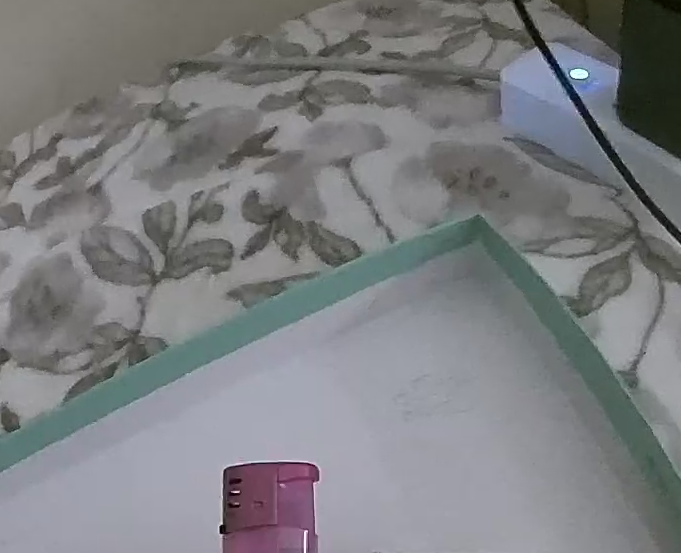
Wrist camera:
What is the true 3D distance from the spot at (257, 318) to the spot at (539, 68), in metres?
0.18

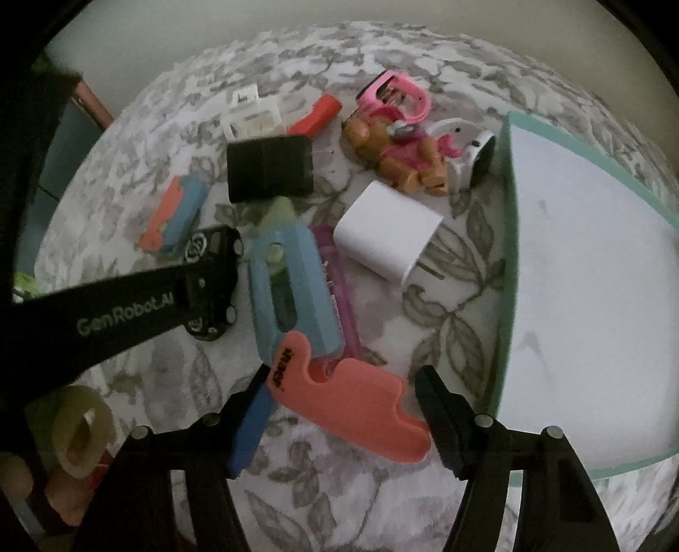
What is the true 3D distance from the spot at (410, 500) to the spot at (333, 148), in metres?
0.24

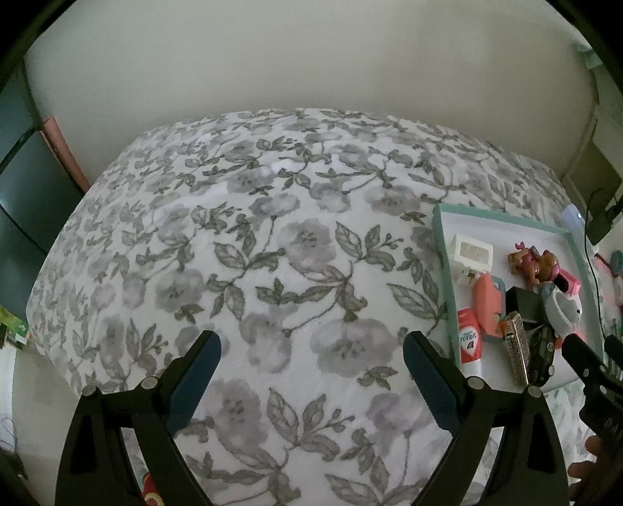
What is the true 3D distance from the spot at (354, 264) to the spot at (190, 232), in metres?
0.22

